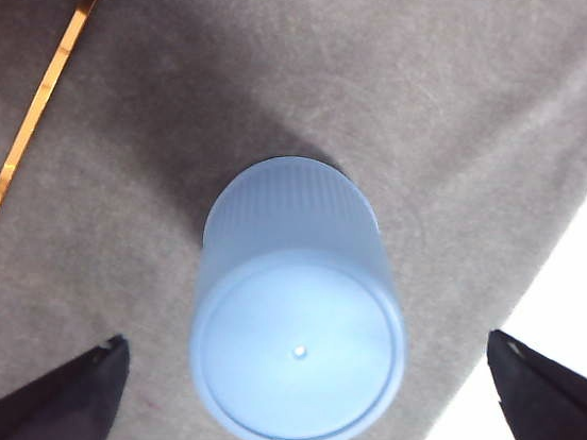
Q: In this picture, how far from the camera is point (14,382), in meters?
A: Estimated at 0.262 meters.
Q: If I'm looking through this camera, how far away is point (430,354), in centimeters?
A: About 26.3 centimeters from the camera.
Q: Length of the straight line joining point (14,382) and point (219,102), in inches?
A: roughly 7.3 inches
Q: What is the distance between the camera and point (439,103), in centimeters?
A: It's roughly 23.8 centimeters from the lens.
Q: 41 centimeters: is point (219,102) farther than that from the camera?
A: no
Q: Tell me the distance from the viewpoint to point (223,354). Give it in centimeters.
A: Maybe 12.3 centimeters.
